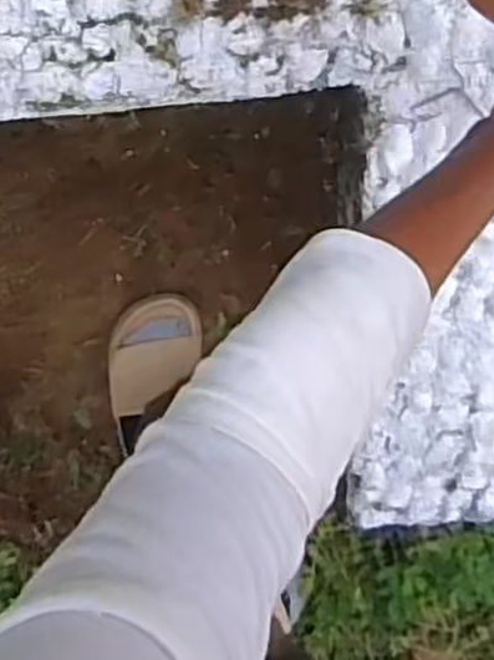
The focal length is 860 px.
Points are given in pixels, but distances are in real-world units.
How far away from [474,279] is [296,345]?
50.2cm

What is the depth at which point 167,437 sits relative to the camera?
1.100 feet

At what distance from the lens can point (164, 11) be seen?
63.2 centimetres

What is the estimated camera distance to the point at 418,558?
1.215 m

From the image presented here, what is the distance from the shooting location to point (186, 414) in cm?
34.0

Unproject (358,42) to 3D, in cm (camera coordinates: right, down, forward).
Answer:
(9.0, -22.8, 66.4)

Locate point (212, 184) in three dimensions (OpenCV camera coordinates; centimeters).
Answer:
(-4.0, -16.6, 97.7)

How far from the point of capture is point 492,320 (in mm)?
852

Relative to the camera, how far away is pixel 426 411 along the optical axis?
2.996 ft

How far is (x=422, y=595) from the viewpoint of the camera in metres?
1.254

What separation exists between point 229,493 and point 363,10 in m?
0.461

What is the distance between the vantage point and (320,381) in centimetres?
36.1

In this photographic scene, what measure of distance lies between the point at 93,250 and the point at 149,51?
15.65 inches

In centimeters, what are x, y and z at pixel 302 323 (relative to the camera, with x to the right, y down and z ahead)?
(2.3, -0.4, 36.4)

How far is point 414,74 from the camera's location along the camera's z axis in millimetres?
685
